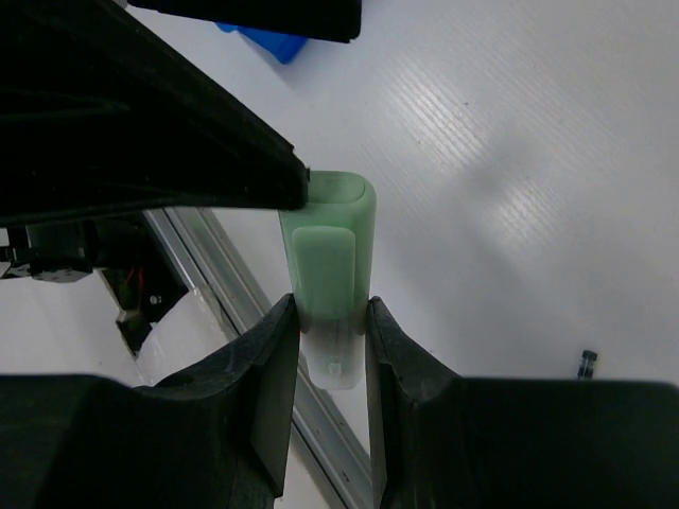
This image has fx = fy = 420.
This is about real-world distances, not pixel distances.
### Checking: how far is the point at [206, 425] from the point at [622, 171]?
330 mm

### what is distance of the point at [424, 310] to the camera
356 mm

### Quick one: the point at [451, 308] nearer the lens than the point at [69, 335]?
yes

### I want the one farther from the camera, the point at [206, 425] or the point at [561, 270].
the point at [561, 270]

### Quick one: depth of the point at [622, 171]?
293 mm

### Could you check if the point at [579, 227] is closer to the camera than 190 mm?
no

